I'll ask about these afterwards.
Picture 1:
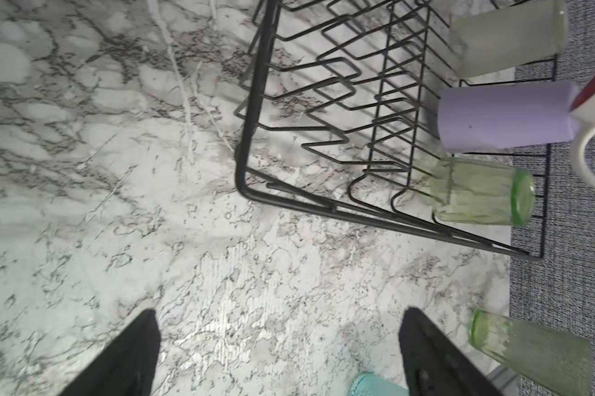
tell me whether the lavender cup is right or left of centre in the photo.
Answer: right
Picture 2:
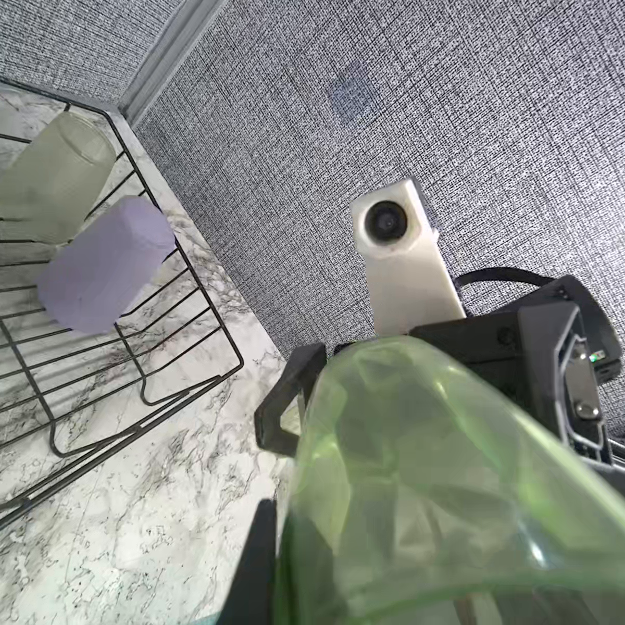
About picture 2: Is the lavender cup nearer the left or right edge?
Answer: left
